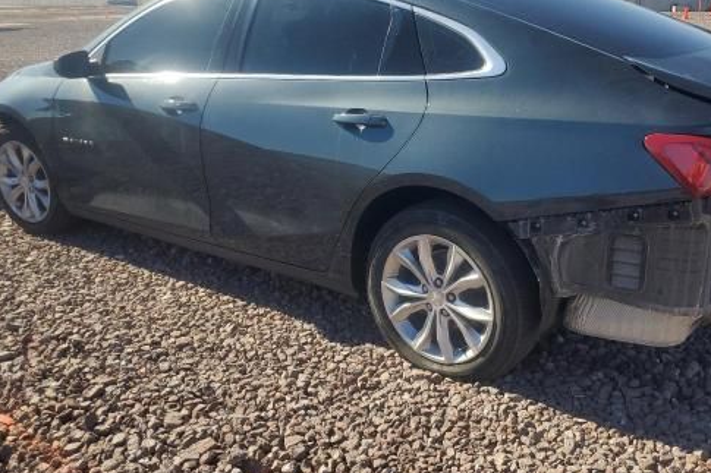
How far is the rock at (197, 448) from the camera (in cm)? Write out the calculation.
Endpoints: (181, 459), (214, 440)
True span ≈ 14.1 cm
Span in the image = √((214 - 181)² + (459 - 440)²) = 38 px
Focal length ≈ 760 px
Distance = focal length · true span / span in the image = 760 · 14.1 / 38 = 282.0 cm
